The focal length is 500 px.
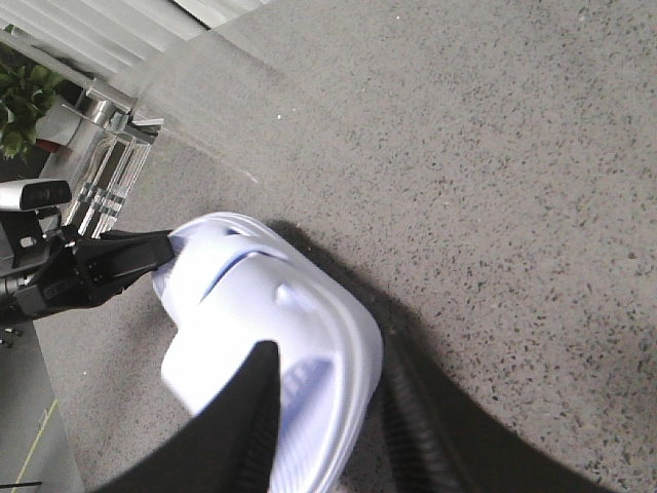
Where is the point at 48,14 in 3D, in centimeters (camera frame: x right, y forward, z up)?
(-69.8, 124.5, 54.3)

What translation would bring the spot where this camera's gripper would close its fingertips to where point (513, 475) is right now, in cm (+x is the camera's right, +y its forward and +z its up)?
(2.2, -5.5, 0.2)

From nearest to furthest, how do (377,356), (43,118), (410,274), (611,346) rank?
(611,346) < (377,356) < (410,274) < (43,118)

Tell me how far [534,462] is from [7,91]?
1.753 meters

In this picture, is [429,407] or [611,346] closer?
[429,407]

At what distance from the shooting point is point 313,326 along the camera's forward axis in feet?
0.878

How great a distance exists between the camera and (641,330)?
20.6 centimetres

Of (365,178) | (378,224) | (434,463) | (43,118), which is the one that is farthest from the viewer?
(43,118)

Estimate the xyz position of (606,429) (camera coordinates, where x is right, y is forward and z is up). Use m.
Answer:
(0.109, 0.201, -0.077)

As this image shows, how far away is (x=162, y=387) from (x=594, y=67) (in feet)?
1.457

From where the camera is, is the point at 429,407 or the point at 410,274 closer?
the point at 429,407

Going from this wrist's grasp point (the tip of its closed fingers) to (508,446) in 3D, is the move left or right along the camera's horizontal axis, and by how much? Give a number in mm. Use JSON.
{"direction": "right", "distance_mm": 24}

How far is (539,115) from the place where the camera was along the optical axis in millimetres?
289

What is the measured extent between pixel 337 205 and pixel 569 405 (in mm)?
229

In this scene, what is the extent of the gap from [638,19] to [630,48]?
0.74 inches

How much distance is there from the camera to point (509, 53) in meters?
0.326

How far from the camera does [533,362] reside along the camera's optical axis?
233 mm

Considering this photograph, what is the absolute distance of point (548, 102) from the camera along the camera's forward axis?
0.288 metres

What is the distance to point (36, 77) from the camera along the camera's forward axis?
1483mm

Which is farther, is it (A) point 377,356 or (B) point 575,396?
(A) point 377,356

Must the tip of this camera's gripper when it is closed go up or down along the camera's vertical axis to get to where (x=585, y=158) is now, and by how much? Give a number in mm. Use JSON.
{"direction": "up", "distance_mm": 71}

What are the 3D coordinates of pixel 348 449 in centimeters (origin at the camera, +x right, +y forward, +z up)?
(0.8, 23.9, -10.1)

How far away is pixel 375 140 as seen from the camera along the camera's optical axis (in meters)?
0.396

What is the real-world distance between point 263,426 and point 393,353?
1.17 inches

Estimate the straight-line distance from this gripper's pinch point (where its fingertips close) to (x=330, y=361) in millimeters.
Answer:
137

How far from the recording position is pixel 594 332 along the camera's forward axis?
21.9 centimetres
